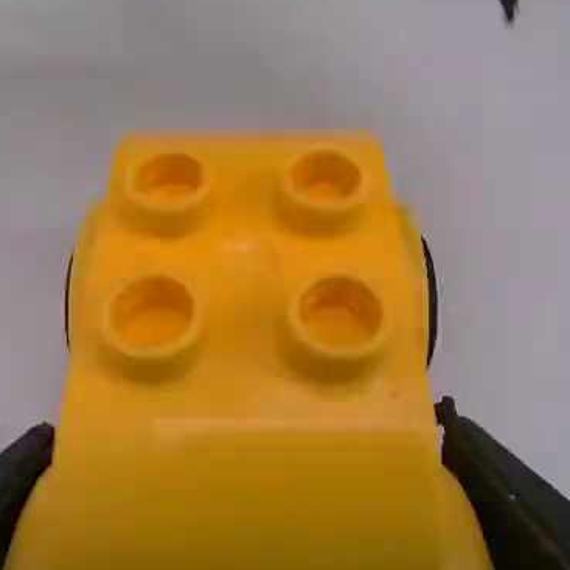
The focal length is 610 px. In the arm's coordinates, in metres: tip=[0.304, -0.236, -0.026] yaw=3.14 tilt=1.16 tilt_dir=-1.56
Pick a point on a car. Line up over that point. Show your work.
Car: pixel (243, 370)
Where the gripper would land: (250, 454)
Error right in the picture ≈ 0.001 m
Error up in the picture ≈ -0.009 m (measured parallel to the ground, though from here the point appears above the landing spot)
Picture right, in the arm's axes = (cos(yaw), sin(yaw)) = (cos(3.14), sin(3.14)) = (-1.000, 0.002)
Picture up, in the arm's axes = (-sin(yaw), cos(yaw)) = (-0.002, -1.000)
Move = error right × picture right + error up × picture up = 0.001 × (-1.000, 0.002) + (-0.009) × (-0.002, -1.000) = (-0.001, 0.009) m
New position = tip + move = (0.304, -0.236) + (-0.001, 0.009) = (0.303, -0.227) m
Length of the move = √((-0.001)² + 0.009²) = 0.009 m
Lined up already (within 0.02 m)? 0.009 < 0.02, so yes
